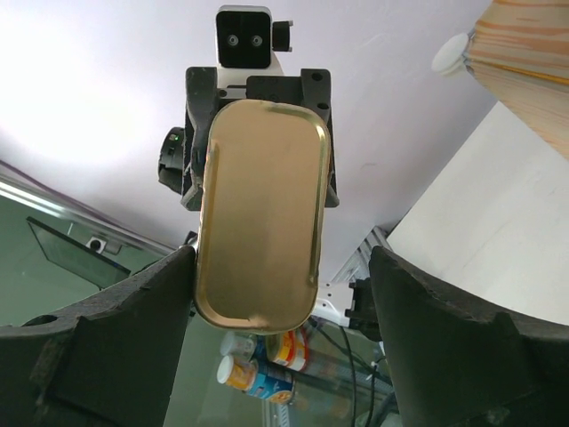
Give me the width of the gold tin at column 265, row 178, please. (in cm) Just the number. 5.0
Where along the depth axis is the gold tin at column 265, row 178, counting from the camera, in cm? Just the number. 14.3
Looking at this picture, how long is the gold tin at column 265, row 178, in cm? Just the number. 9.4
